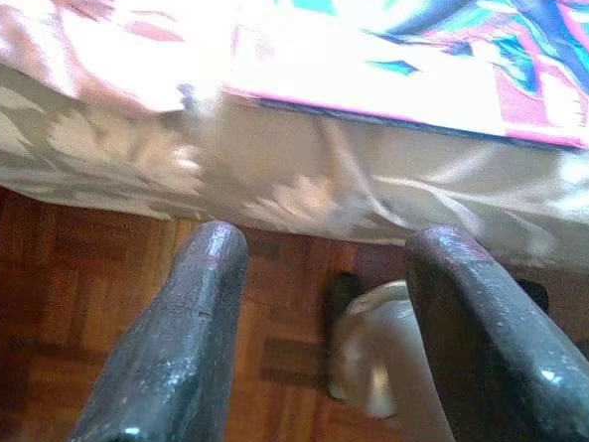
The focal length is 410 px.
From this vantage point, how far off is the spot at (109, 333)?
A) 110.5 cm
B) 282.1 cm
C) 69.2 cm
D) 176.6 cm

C) 69.2 cm

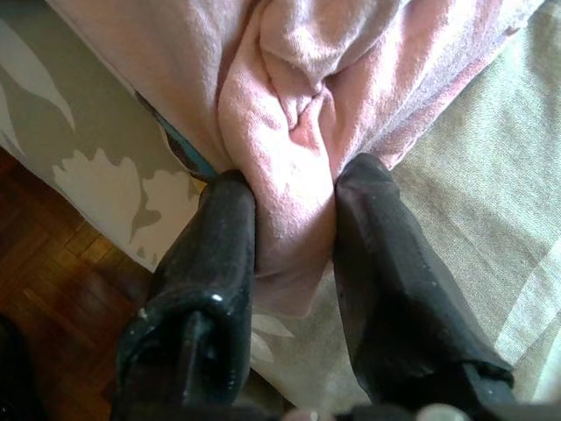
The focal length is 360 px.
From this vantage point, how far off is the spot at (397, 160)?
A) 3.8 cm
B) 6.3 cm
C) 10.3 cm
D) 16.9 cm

C) 10.3 cm

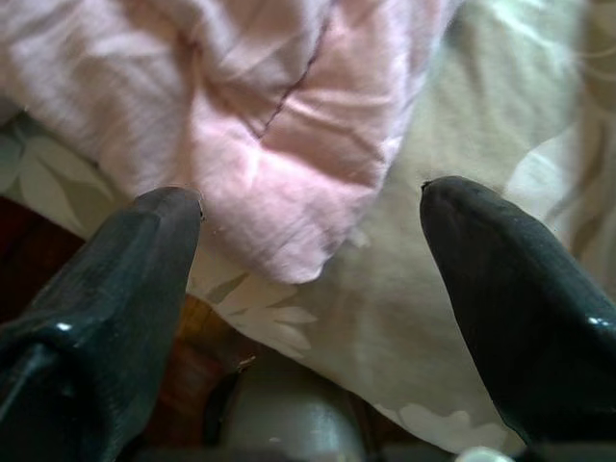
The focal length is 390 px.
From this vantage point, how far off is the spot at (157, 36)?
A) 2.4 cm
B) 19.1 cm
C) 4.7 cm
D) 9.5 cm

D) 9.5 cm

